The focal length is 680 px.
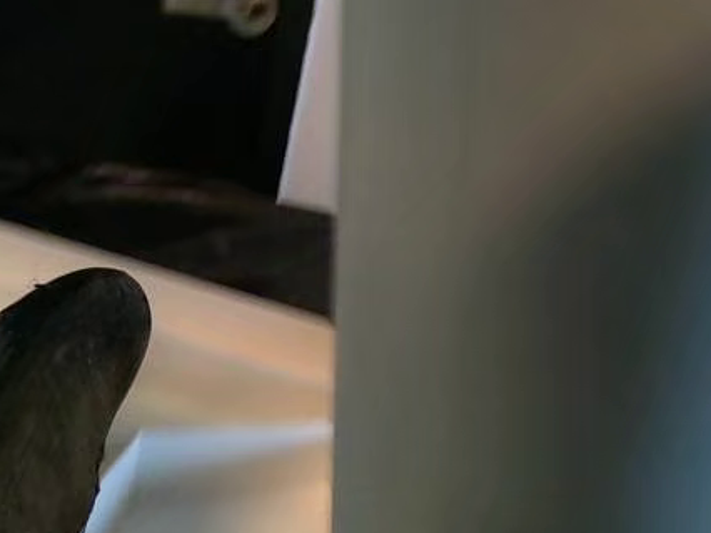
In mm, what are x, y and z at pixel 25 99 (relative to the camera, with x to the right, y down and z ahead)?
(-389, -197, 748)

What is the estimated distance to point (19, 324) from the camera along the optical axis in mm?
73

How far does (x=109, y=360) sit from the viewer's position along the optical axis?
0.265 feet

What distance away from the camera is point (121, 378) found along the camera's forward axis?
8.4 cm

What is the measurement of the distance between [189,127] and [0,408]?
738 millimetres

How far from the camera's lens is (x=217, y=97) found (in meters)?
0.759

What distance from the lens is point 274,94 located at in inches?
29.02

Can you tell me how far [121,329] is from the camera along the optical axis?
0.280 feet

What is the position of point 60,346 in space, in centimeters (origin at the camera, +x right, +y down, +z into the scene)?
(-3.3, 0.9, 7.3)

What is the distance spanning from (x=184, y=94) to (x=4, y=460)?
0.747 metres

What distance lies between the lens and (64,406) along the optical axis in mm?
71

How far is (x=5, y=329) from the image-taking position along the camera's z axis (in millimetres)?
72

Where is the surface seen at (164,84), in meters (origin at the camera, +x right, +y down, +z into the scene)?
(-0.222, -0.212, 0.754)

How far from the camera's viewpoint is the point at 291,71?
2.383ft
